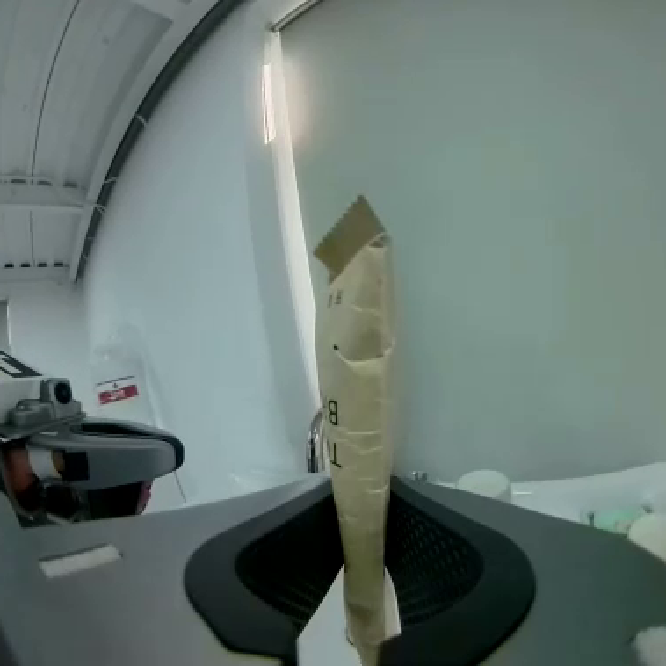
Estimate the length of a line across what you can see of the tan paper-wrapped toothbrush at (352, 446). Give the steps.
True size ~ 2.1 cm
Edge pixels: (325, 447), (392, 445)
Size in the image = sqrt((392 - 325)**2 + (447 - 445)**2) = 67 px
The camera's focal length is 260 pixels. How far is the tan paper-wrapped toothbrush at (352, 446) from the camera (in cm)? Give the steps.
Depth = focal length * true size / size in the image = 260 * 2.1 / 67 = 8.1 cm
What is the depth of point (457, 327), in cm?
55.3
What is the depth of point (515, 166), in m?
0.45
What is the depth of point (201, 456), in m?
0.86
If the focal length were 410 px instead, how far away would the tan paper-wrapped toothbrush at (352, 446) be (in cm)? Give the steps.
Depth = focal length * true size / size in the image = 410 * 2.1 / 67 = 12.9 cm
